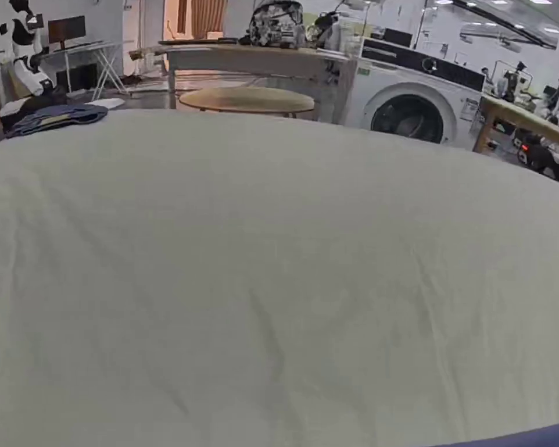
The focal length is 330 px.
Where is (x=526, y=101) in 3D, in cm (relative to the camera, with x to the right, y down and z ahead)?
(466.2, -275.6, 516.8)

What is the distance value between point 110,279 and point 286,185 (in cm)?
31.6

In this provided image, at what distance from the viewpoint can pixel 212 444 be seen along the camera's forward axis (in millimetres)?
195

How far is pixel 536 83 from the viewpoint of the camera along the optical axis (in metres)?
5.021

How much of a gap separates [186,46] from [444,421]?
164.3 cm

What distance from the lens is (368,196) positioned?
0.554m

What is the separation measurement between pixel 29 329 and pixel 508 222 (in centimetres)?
78.4

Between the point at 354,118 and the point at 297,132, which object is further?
the point at 354,118

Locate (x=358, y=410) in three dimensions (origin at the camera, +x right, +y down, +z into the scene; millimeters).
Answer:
(63, 148, 229)

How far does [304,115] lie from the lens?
170.6 cm

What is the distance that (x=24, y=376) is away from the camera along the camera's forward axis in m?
0.212

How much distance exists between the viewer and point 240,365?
0.255m

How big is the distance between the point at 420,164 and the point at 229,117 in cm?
51.3

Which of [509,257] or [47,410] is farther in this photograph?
[509,257]

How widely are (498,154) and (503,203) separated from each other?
402.3cm

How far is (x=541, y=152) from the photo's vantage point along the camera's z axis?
10.952 ft

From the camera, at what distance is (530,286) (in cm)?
40.1

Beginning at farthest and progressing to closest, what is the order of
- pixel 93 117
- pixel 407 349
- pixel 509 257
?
1. pixel 93 117
2. pixel 509 257
3. pixel 407 349

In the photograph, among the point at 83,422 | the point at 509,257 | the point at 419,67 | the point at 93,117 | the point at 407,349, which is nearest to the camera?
the point at 83,422

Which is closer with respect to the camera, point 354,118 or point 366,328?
point 366,328

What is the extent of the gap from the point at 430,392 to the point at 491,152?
4.544 meters

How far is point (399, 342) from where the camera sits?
0.293 m

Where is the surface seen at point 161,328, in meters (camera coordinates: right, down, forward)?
(-0.109, 0.091, 0.278)
